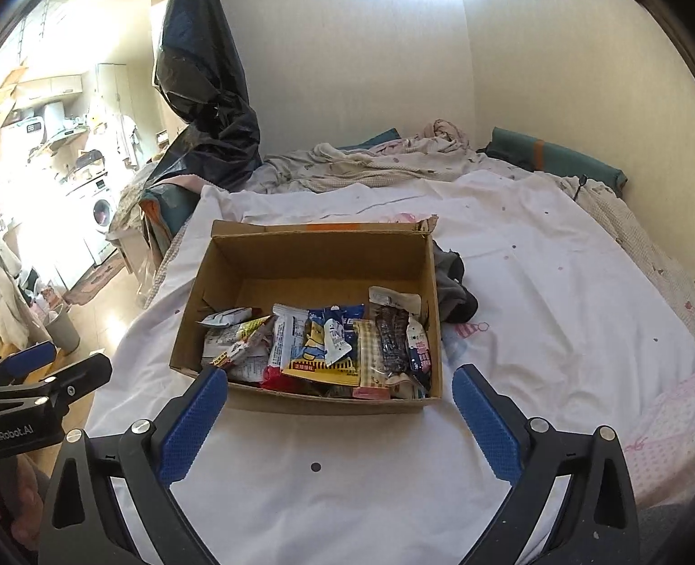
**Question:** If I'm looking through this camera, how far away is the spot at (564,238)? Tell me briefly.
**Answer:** It's about 511 millimeters away.

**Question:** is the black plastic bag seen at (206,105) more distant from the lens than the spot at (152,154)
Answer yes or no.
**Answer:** no

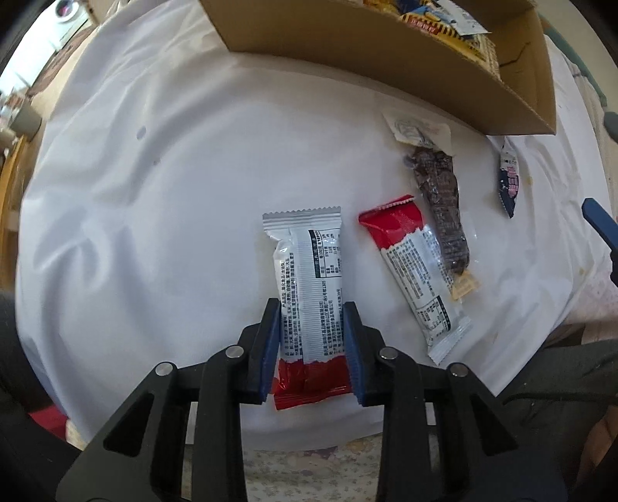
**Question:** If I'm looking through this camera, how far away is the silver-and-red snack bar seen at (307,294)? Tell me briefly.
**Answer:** It's about 109 millimeters away.

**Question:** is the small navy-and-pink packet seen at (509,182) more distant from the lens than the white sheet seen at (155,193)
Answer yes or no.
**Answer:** yes

